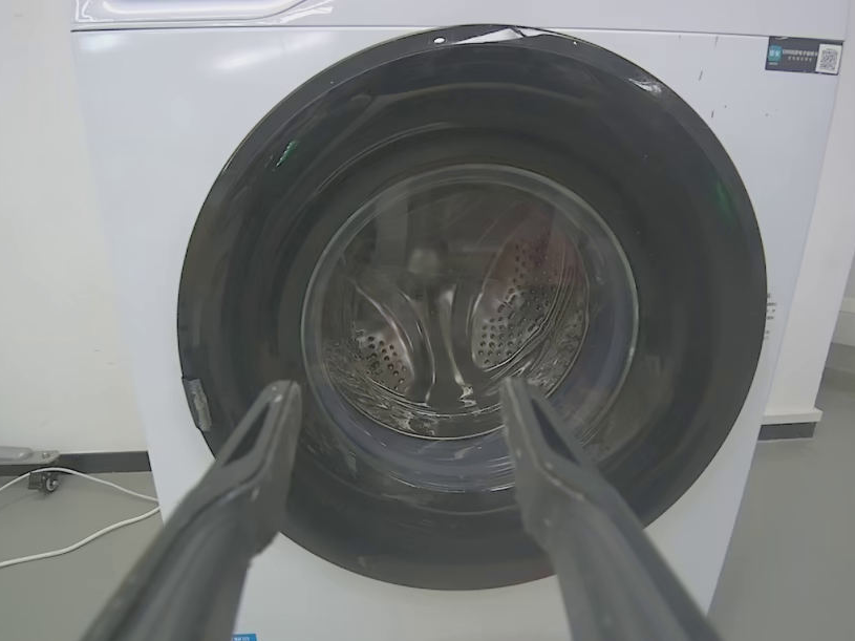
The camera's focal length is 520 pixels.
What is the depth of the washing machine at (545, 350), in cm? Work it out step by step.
Actual size ≈ 59.5 cm
Endpoints: (128, 350), (776, 350)
Apparent size = 776 - 128 = 648 px
Depth = focal length · actual size / apparent size = 520 · 59.5 / 648 = 47.7 cm
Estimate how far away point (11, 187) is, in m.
0.891
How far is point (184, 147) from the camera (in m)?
0.395
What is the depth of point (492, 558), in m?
0.502
